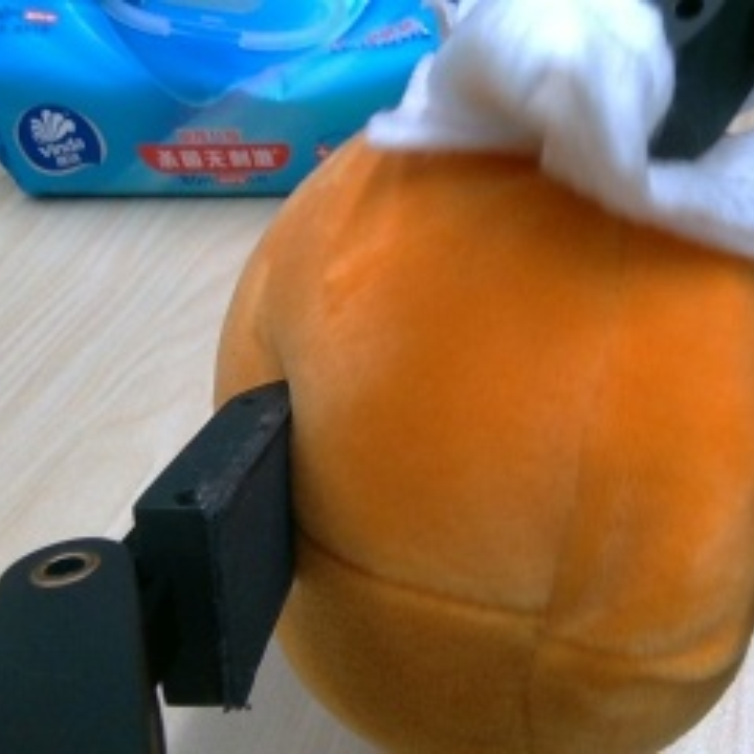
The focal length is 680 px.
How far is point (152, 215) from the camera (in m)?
0.292
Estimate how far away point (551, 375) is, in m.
0.073
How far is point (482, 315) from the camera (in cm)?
7.4
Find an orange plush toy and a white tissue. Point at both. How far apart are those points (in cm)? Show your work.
Orange plush toy: at (532, 350), depth ≈ 7.3 cm
White tissue: at (545, 80), depth ≈ 6.6 cm
Difference in the image plane ≈ 2.6 cm
Depth difference = 7.3 − 6.6 = 0.7 cm
Total distance = √(difference in the image plane² + depth difference²) = √(2.6² + 0.7²) = 2.7 cm
